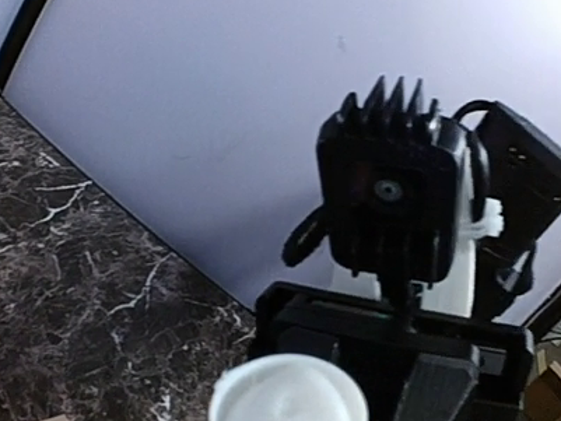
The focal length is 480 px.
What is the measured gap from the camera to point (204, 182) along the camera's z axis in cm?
75.7

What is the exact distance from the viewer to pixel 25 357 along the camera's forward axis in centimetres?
40.2

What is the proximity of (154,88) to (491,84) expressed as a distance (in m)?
0.516

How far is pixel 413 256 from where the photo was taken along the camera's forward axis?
0.122 m

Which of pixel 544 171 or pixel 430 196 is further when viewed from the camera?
pixel 544 171

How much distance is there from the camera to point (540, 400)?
2973mm

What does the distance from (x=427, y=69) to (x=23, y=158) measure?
60.2cm

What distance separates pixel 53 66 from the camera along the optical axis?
2.537 ft

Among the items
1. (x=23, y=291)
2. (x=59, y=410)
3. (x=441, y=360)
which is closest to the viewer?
(x=441, y=360)

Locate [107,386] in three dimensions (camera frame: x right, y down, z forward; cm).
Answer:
(-17.3, 17.7, 43.9)

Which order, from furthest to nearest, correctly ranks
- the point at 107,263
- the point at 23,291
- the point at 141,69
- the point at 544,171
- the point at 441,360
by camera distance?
1. the point at 141,69
2. the point at 107,263
3. the point at 23,291
4. the point at 544,171
5. the point at 441,360

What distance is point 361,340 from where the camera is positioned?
0.469 ft

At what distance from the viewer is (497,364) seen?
0.144m

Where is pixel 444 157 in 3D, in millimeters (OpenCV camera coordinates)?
(36, -12, 102)

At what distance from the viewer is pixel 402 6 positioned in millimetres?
624

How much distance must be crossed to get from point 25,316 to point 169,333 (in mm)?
184

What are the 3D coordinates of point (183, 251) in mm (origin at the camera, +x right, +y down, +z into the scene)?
(-162, 68, 794)

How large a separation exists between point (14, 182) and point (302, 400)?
64.3 centimetres

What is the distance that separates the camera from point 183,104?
2.408 feet

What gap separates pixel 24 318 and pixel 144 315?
0.160 m

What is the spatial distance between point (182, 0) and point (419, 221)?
69.1 centimetres

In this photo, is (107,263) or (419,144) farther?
(107,263)

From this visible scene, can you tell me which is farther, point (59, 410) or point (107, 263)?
point (107, 263)
